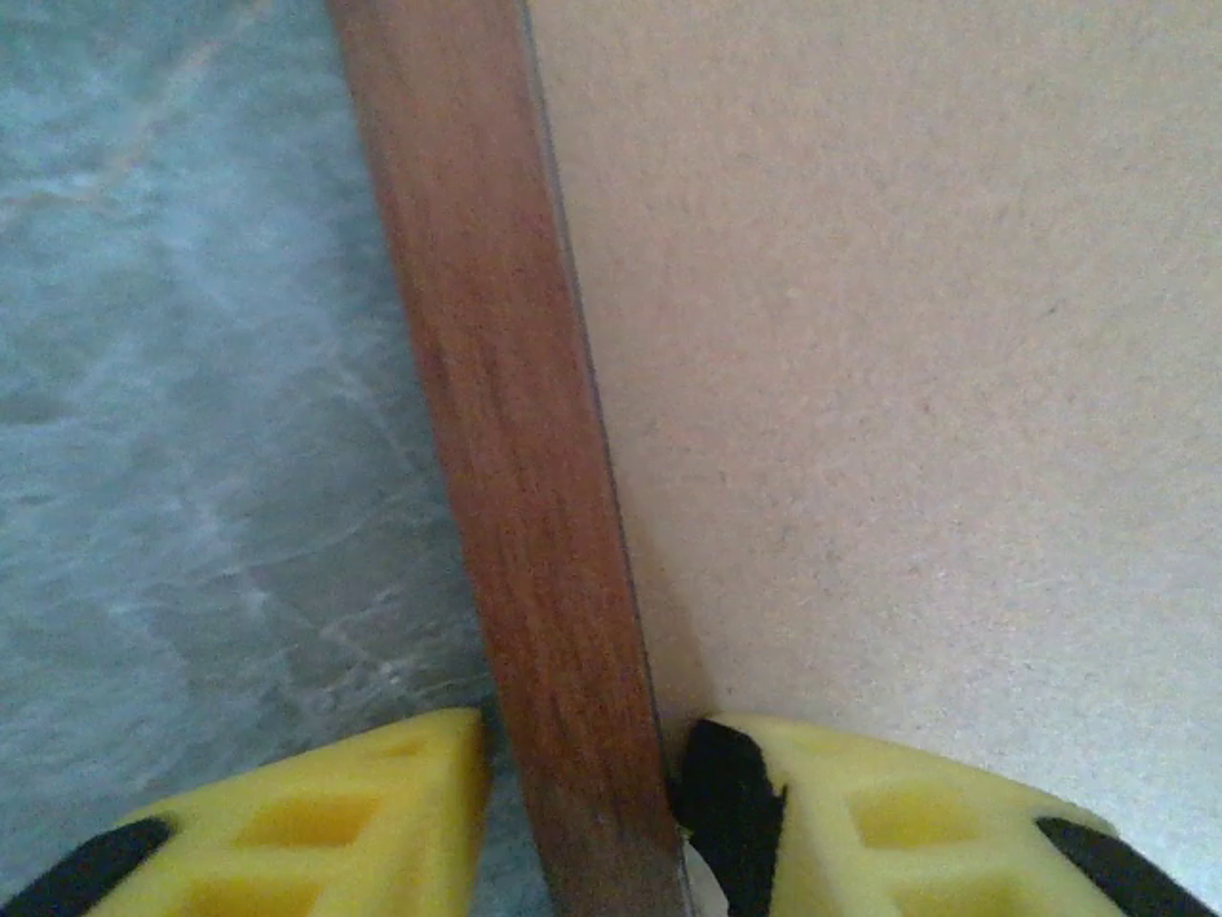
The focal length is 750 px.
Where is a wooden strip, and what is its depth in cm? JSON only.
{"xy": [440, 75], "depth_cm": 6.4}
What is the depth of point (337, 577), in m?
0.083
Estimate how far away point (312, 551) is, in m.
0.082
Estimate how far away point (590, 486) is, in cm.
7.3
